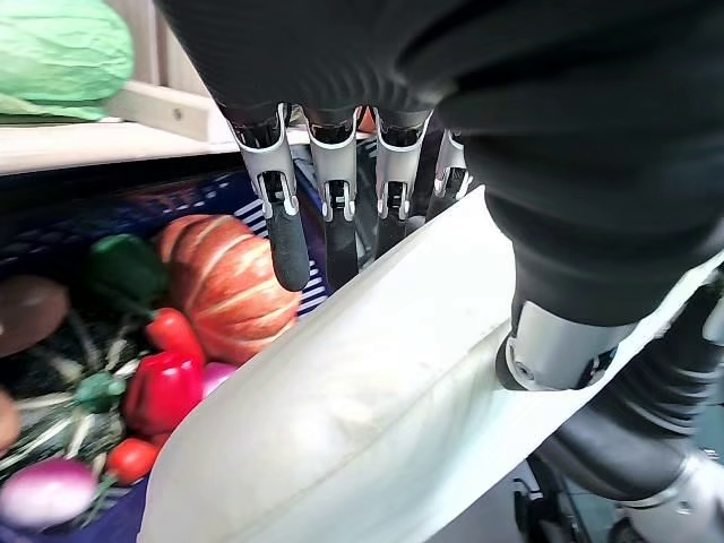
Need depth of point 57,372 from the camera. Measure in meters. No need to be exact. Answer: 0.35 meters
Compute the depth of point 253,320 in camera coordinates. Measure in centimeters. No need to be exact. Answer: 44 centimeters
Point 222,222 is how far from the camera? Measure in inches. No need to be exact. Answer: 18 inches
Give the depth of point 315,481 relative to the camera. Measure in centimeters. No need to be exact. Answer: 9 centimeters
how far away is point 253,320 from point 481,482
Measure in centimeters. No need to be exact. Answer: 38 centimeters
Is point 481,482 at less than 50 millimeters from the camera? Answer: No
